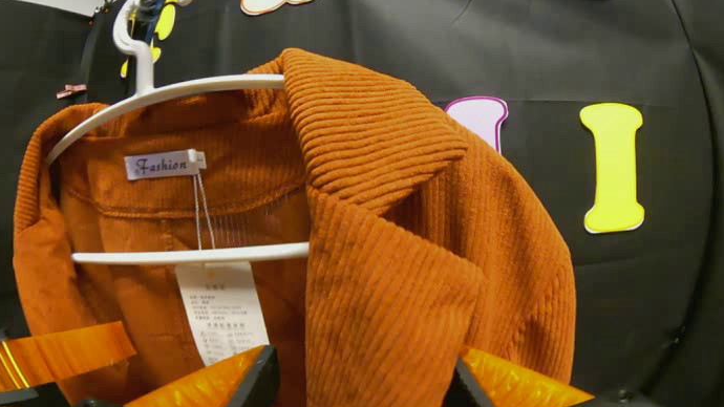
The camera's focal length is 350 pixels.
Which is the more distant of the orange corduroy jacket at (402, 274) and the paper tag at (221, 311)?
paper tag
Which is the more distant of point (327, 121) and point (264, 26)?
point (264, 26)
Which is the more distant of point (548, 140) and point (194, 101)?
point (548, 140)
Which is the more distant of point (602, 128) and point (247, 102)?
point (602, 128)
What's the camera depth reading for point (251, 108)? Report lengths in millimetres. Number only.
153
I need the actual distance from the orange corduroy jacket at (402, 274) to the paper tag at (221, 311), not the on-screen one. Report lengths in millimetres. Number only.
114
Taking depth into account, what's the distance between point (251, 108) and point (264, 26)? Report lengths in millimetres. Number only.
687
